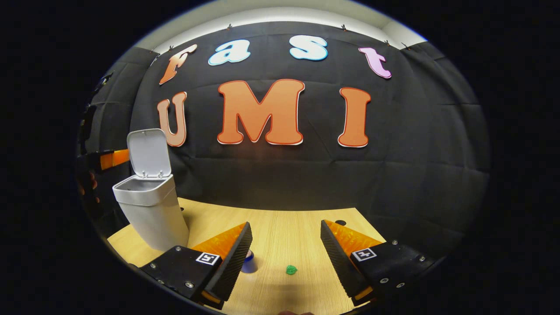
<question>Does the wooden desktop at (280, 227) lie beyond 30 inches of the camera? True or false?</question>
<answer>false</answer>
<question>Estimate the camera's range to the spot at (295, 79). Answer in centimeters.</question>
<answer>48.3 centimeters</answer>
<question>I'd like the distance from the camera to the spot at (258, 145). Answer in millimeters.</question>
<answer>563 millimeters</answer>
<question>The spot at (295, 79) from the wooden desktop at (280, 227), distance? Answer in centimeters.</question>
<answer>70.7 centimeters</answer>
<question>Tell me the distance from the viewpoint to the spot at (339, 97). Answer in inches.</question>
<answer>19.5 inches</answer>
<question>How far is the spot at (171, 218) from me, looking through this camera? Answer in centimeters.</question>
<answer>28.7 centimeters</answer>
